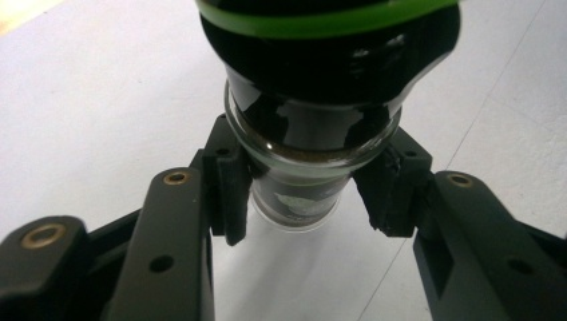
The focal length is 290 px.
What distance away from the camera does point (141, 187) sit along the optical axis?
0.545 feet

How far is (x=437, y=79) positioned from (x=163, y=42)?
19.9 cm

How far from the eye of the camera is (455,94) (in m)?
0.20

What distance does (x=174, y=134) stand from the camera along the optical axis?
18.0cm

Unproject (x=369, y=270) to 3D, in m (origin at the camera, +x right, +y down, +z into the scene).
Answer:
(0.045, 0.058, 0.153)

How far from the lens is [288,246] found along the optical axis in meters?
0.16

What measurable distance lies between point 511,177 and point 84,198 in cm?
25.3

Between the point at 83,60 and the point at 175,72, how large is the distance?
0.07m

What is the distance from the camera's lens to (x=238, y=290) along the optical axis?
147 millimetres

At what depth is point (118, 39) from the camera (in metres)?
0.21

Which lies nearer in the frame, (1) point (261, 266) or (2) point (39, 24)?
(1) point (261, 266)

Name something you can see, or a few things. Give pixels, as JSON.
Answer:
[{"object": "green band", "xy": [321, 23]}, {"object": "small glass jar", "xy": [304, 166]}]

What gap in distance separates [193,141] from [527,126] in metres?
0.22

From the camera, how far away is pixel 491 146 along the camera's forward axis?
18.6 centimetres

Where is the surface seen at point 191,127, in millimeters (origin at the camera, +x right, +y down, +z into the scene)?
(-58, -21, 182)

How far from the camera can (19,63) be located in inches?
7.67

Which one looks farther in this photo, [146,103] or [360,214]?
[146,103]

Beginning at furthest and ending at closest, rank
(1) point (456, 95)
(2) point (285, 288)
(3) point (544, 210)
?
(1) point (456, 95)
(3) point (544, 210)
(2) point (285, 288)
